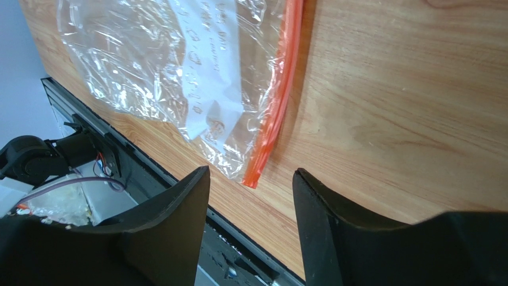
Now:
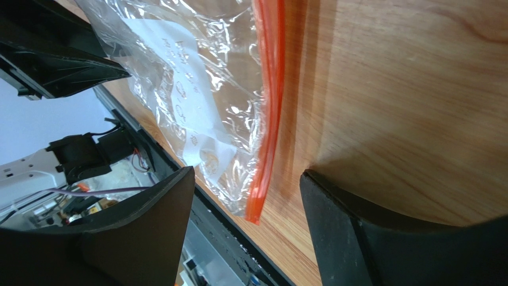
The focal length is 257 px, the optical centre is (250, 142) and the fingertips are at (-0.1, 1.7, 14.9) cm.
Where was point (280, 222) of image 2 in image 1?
[268, 191]
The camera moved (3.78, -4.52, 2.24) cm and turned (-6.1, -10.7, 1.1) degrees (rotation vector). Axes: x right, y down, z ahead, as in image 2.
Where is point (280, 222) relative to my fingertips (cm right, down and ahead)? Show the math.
In image 1: (268, 191)
Lens distortion: small
Without the rotation = (268, 191) rotated by (6.1, 10.7, -1.1) degrees = (318, 163)
Shift in y = 163 - 222 = -59 px
Pixels from centre = 163 - 142 = 21 px
Depth = (focal length · move down - pixels from centre · move ahead) / shift = (257 · (-4.52) - 21 · 2.24) / (-59) = (-1161.64 - 47.04) / (-59) = -1208.68 / (-59) = 20.5 cm
Right of the camera = (x - centre x) · depth / focal length = (280 - 250) · 20.5 / 257 = 2.4 cm
Down from the camera = (y - centre y) · depth / focal length = (222 - 142) · 20.5 / 257 = 6.4 cm
Offset = (right, down, depth) - fingertips = (2.4, 6.4, 20.5) - (-0.1, 1.7, 14.9) = (2.5, 4.7, 5.6) cm
Between the fingers? no
